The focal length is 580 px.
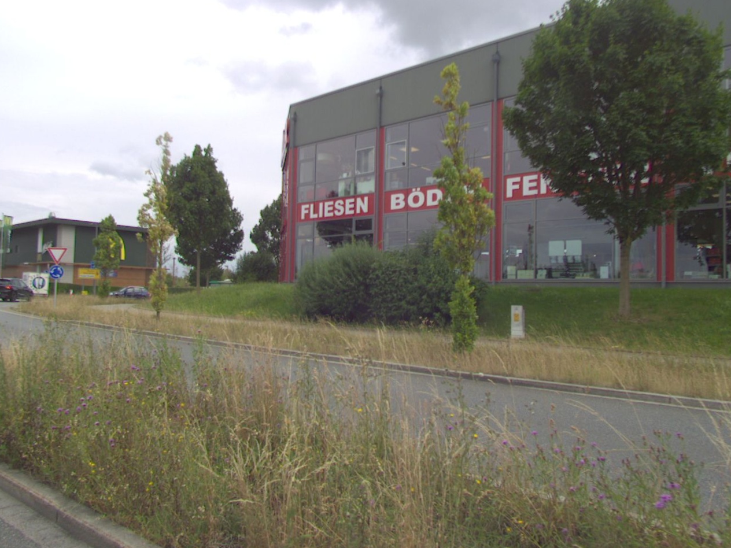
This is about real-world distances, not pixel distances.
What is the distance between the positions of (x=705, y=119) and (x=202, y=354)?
1311 centimetres

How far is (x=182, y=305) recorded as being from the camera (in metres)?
28.2

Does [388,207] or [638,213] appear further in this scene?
[388,207]

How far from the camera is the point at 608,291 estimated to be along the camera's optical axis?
20.5 meters

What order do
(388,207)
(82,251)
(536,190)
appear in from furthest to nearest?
(82,251) > (388,207) > (536,190)

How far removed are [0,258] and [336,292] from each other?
6832cm

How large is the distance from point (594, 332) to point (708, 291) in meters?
5.64

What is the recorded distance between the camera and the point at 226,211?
97.1 feet

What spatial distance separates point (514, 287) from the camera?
23492 millimetres

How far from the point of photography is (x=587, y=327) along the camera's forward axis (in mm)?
16455

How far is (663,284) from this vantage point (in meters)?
21.5

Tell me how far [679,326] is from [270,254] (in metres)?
36.8

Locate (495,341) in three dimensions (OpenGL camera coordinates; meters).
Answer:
(2.70, -1.38, -12.38)

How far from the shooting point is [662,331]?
15.4m

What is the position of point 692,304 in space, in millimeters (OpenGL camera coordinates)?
(9450, -867, -17493)

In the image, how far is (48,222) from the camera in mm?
67563

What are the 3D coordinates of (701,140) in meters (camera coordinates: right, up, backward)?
(7.78, 3.01, -13.94)

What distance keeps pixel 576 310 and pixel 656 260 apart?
31.1 feet

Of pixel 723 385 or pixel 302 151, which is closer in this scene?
pixel 723 385

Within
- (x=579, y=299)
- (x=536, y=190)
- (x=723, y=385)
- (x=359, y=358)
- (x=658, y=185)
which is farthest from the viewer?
(x=536, y=190)

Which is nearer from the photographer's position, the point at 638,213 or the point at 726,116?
the point at 638,213

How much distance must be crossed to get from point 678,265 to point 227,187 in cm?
2177

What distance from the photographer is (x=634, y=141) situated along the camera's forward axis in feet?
49.0
